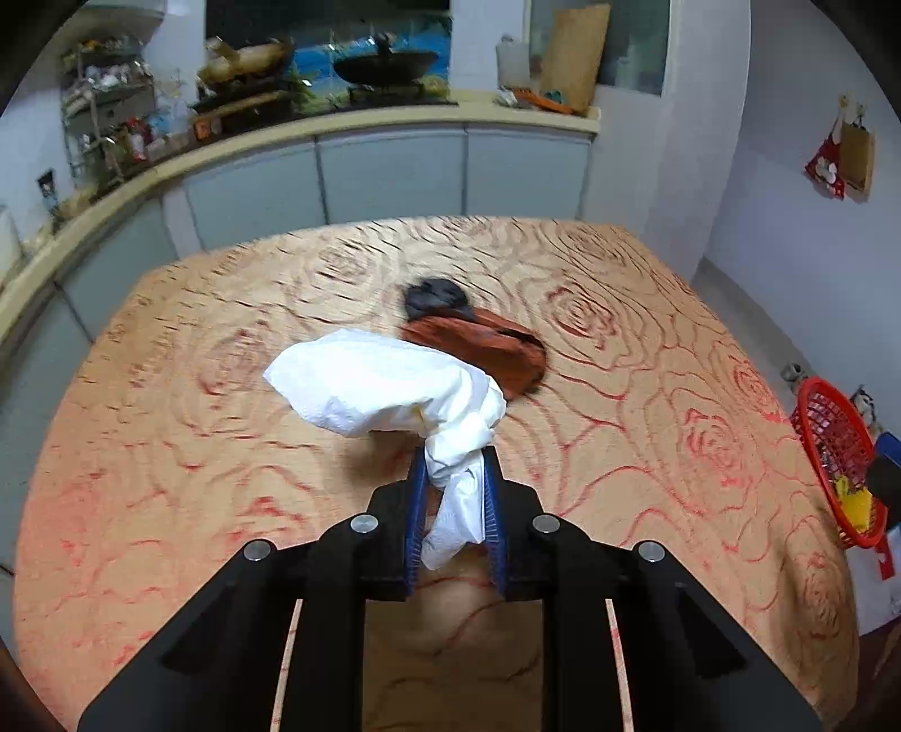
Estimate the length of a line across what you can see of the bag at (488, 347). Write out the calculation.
True span ≈ 6.7 cm
Edge pixels: (433, 315), (541, 378)
Span in pixels = √((541 - 433)² + (378 - 315)²) = 125 px
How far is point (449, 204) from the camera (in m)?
0.84
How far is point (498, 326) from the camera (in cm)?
17.4
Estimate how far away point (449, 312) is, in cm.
17.0
